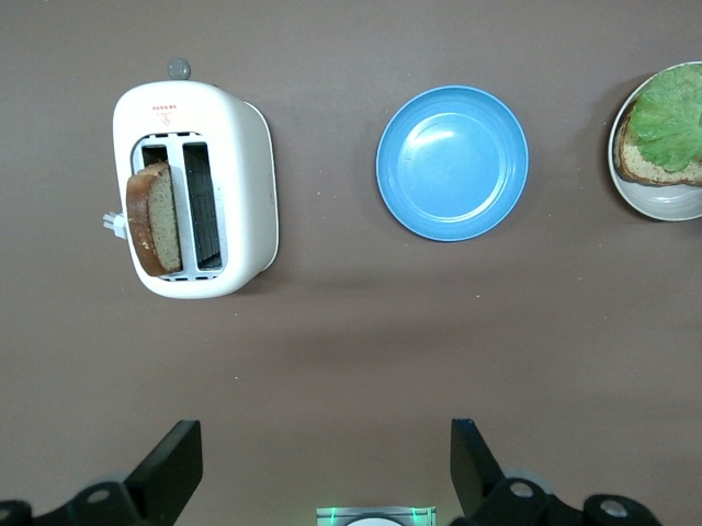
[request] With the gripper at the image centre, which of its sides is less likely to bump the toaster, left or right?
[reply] Right
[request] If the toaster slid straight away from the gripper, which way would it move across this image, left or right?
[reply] Left
